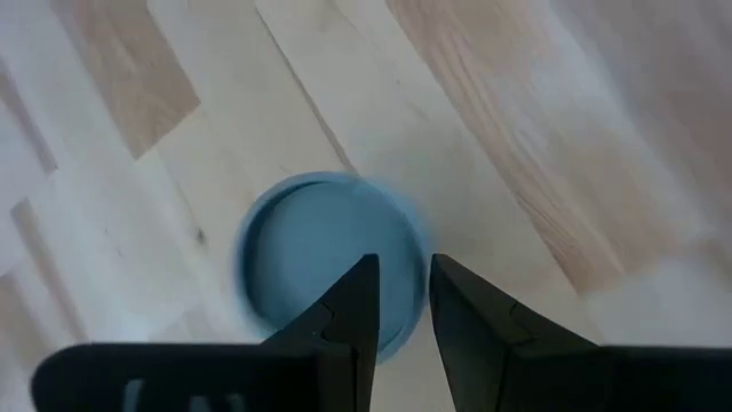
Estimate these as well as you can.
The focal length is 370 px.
Say how far the tool tip is from the flat blue salmon can at [326, 258]. Measure in centimeters. -> 3.4
